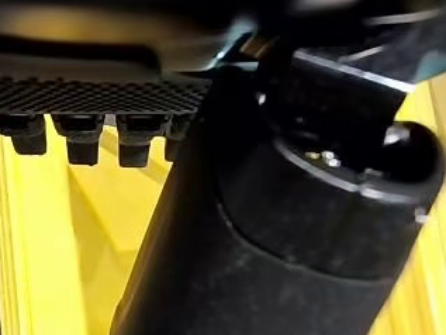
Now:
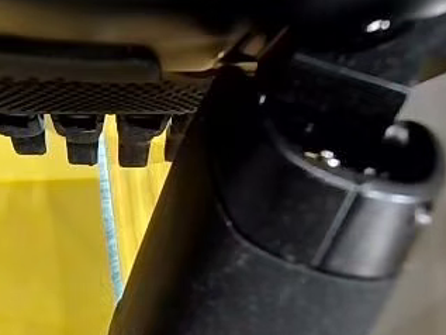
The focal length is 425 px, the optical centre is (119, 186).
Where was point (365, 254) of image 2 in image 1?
moved
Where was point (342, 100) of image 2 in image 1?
on the gripper
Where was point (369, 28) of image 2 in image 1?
on the gripper
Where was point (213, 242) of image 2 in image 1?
on the gripper
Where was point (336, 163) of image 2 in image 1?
on the gripper
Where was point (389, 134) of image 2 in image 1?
on the gripper
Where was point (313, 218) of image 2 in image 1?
on the gripper
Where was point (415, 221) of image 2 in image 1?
on the gripper
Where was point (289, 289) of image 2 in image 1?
on the gripper
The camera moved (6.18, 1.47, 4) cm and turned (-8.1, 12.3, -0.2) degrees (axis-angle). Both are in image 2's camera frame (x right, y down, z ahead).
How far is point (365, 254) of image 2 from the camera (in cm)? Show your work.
Match in image 1: it moved, so can't triangulate
Depth by eye ≈ 6.6 cm
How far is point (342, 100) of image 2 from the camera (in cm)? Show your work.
Match in image 1: it moves with the camera, so can't triangulate
Depth by eye ≈ 6.4 cm
